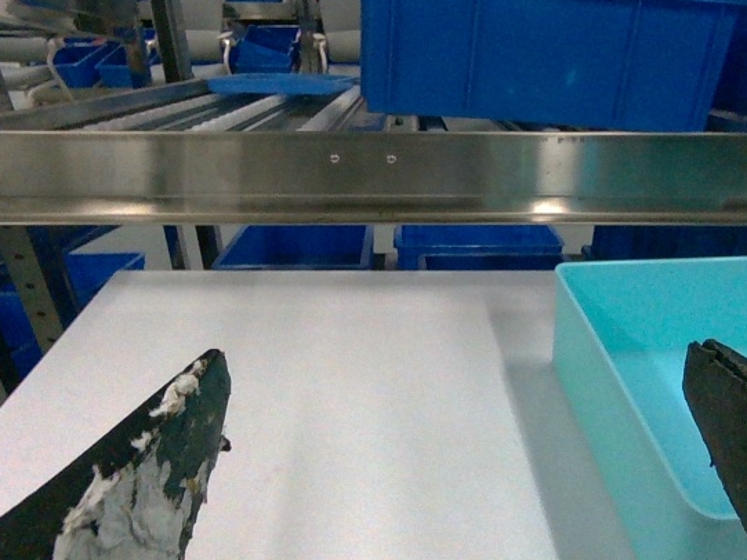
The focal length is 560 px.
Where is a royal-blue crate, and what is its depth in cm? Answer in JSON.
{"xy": [599, 53], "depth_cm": 67.3}
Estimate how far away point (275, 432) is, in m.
0.443
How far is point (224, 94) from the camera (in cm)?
122.4
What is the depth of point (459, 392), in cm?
48.1
